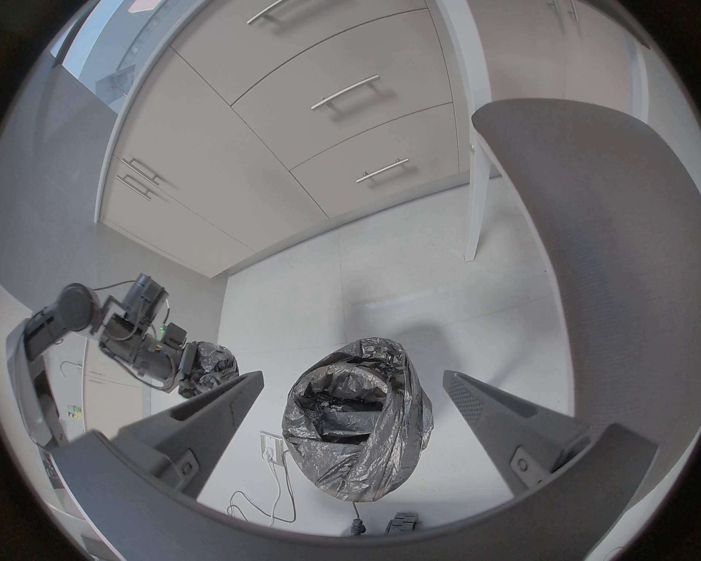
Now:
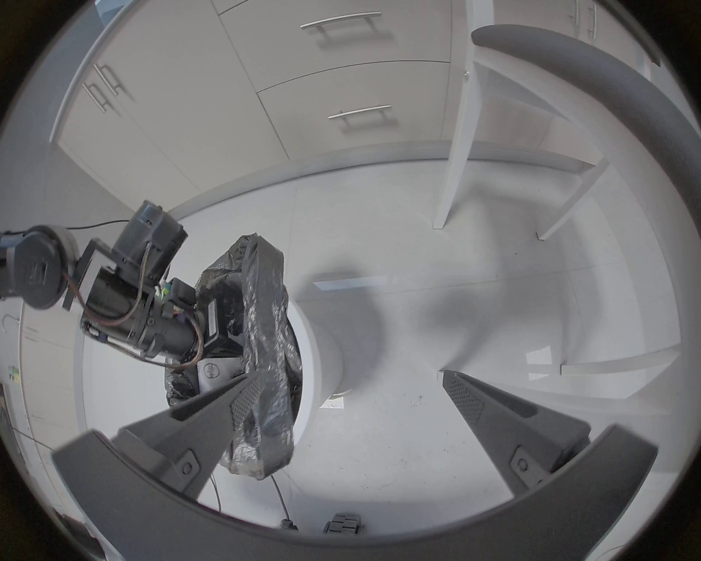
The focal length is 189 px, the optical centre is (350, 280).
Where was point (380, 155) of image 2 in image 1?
[407, 195]
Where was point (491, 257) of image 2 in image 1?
[521, 279]
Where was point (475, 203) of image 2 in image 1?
[502, 225]
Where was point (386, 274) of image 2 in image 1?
[429, 310]
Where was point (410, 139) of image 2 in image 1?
[432, 179]
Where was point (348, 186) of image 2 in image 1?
[384, 230]
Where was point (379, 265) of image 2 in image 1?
[423, 303]
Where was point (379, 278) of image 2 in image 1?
[423, 315]
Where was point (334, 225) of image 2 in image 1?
[378, 270]
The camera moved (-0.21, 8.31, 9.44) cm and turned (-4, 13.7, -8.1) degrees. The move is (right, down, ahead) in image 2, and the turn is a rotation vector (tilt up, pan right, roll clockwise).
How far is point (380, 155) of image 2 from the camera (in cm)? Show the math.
In image 1: (407, 195)
Lens distortion: too large to triangulate
Depth ≈ 55.0 cm
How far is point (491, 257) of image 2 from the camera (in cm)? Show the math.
In image 1: (521, 279)
Lens distortion: too large to triangulate
Depth ≈ 41.2 cm
